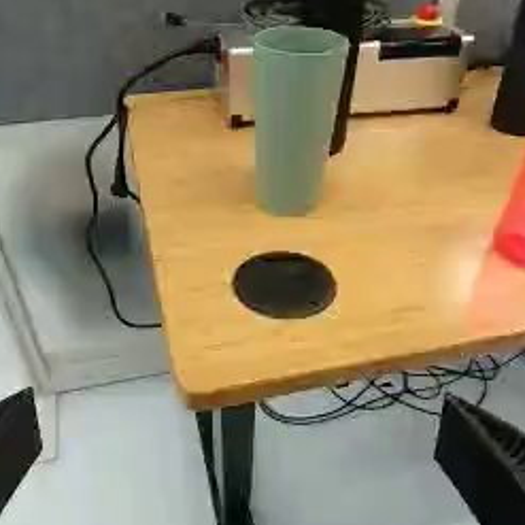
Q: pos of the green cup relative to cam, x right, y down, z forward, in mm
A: (50, -194, 430)
